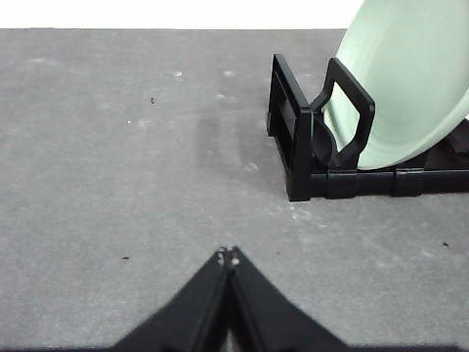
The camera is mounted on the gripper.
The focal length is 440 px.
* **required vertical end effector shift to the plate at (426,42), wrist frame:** Up: 4.5 cm
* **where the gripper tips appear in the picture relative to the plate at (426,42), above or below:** Below
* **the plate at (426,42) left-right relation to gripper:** Right
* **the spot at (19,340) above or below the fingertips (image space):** Below
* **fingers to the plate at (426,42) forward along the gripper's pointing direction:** 25.3 cm
